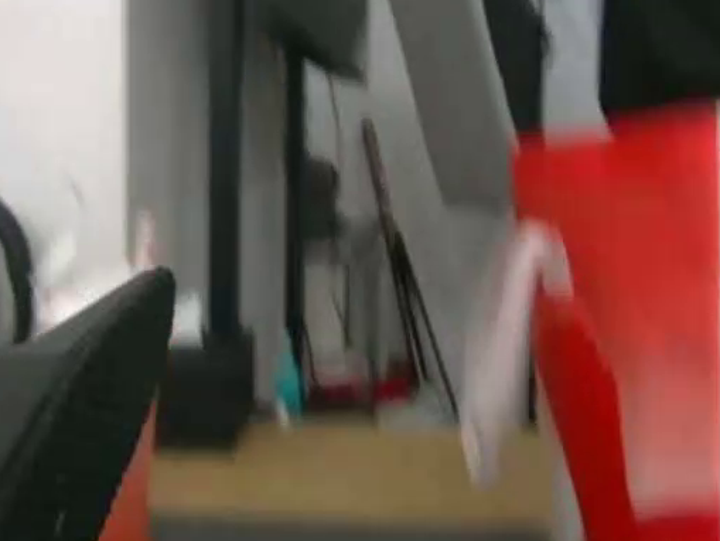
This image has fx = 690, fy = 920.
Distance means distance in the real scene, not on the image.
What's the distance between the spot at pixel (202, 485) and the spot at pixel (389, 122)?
2724mm

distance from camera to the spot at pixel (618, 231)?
325mm

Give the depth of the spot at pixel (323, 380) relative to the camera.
1524mm

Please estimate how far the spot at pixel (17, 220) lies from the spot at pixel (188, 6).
346mm

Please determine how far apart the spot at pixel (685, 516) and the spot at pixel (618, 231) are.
102mm

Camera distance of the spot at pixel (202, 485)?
759mm

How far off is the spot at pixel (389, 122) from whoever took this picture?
3367mm

